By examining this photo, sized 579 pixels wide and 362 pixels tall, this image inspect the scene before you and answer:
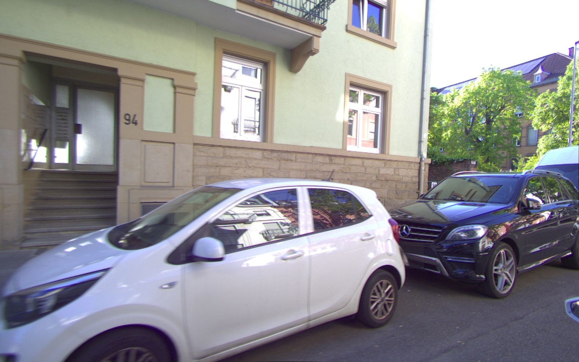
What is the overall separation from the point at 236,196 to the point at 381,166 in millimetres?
7431

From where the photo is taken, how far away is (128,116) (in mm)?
5515

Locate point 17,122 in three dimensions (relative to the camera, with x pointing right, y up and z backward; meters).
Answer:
(-4.56, 0.97, -4.93)

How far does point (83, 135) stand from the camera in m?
7.80

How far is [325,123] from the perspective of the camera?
7.91 meters

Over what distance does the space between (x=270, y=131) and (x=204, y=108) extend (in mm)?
1598

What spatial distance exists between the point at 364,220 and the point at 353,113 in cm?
668

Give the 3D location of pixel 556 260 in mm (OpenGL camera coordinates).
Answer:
(5186, -1452, -5815)

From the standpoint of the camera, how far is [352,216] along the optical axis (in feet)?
9.94

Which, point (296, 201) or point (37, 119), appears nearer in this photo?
point (296, 201)

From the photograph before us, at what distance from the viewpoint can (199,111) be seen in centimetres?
623

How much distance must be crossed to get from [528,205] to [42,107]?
33.9 feet

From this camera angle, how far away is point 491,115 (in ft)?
127

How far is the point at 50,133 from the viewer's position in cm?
737

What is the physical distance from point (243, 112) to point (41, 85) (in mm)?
4635

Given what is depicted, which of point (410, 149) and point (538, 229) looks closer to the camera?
point (538, 229)

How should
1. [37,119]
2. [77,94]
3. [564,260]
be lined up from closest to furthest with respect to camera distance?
[564,260]
[37,119]
[77,94]

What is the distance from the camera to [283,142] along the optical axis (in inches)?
282

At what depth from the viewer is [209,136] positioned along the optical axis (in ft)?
20.5

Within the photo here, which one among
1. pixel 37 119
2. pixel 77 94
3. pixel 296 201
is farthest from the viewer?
pixel 77 94

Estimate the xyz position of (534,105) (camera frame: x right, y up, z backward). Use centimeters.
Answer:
(1818, 559, -2225)

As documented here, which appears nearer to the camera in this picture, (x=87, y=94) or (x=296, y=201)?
(x=296, y=201)

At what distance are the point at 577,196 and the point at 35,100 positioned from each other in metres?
12.0
